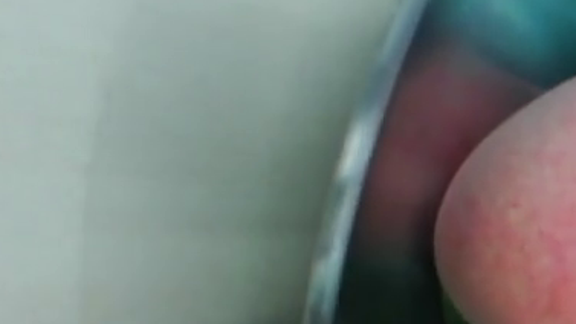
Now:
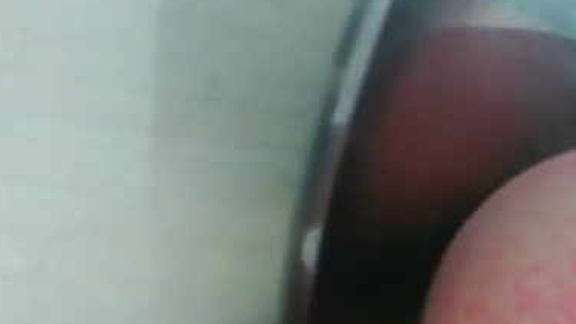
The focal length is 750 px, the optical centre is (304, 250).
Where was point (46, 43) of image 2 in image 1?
out of view
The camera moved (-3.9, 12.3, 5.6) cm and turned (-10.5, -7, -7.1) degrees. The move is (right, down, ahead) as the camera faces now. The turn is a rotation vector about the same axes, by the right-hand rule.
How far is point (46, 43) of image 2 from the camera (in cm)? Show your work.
Same point in image 1: out of view, so can't triangulate
Estimated depth ≈ 9.4 cm
